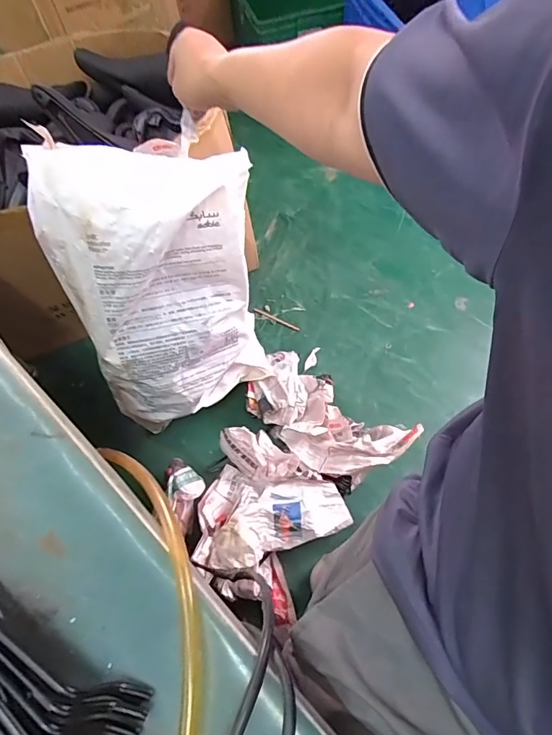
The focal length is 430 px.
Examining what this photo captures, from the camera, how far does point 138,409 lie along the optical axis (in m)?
1.009

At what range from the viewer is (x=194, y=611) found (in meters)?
0.315

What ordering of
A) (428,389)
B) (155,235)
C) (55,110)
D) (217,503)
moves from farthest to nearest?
(428,389), (217,503), (55,110), (155,235)

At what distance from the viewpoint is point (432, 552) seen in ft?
1.280

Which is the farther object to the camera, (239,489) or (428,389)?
(428,389)

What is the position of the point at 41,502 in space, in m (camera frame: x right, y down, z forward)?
(-0.197, 0.114, 0.362)

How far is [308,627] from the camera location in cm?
40.1

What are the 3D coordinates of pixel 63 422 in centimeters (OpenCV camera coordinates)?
(-19.4, 5.0, 39.4)

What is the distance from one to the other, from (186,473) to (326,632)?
0.679m

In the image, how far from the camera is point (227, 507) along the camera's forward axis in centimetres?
102.5

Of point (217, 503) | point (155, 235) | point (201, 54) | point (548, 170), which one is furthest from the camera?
point (217, 503)

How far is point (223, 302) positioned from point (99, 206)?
0.278 metres

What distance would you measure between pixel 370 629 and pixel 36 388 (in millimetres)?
383

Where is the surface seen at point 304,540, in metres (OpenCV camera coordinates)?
(0.064, 0.386, 0.963)

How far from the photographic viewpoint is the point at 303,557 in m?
1.009

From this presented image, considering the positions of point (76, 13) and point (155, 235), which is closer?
point (155, 235)

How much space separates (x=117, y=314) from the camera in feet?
2.617

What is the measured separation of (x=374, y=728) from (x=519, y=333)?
0.359 metres

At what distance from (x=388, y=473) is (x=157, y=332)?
64.5cm

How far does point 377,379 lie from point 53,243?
854 millimetres

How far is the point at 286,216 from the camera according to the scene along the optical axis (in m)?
1.476

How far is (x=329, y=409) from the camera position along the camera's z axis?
1147mm

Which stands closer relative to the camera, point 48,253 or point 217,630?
point 217,630
